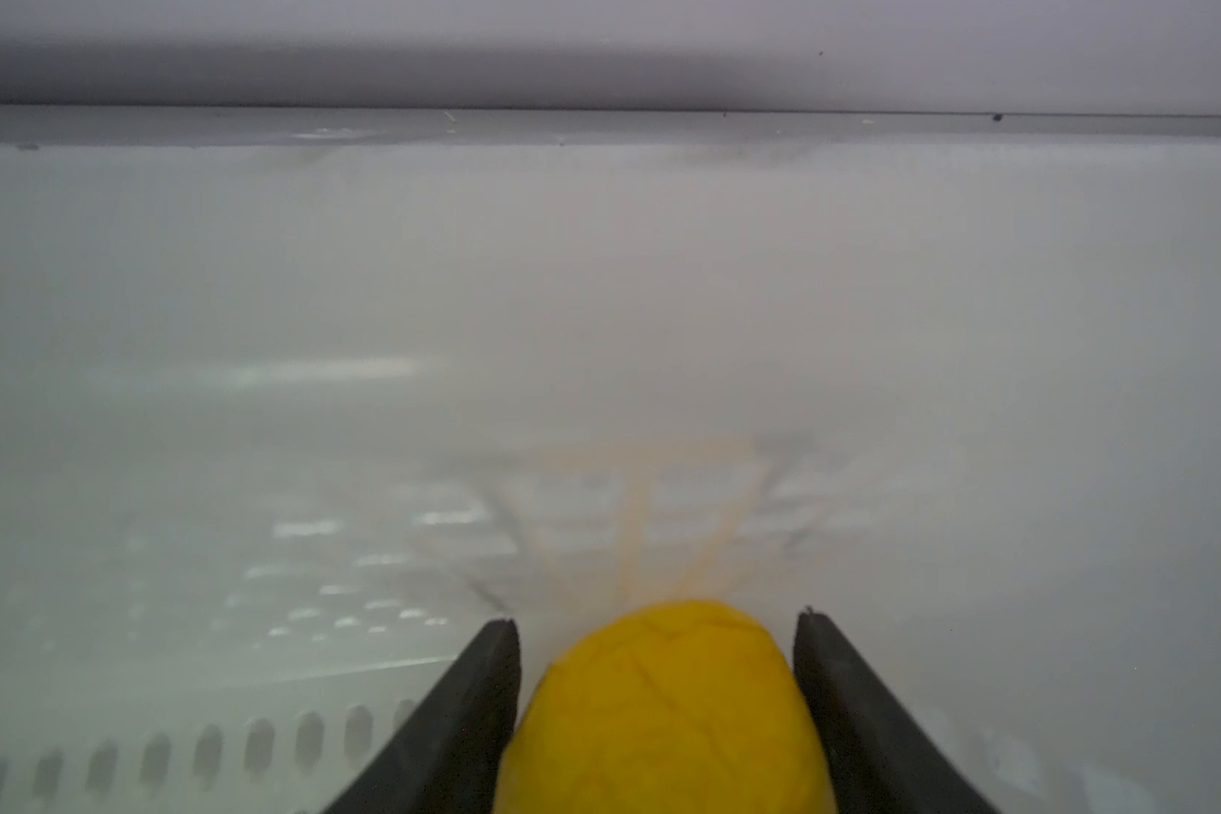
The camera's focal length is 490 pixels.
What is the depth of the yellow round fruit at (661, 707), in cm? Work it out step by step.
True span ~ 4.3 cm
Edge pixels: (528, 707), (806, 707)
Span in the image = 806 - 528 = 278 px
Distance from the camera = focal length * true span / span in the image = 490 * 4.3 / 278 = 7.6 cm
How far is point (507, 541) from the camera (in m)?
0.119
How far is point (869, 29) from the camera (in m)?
0.139
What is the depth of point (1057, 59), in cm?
15.3
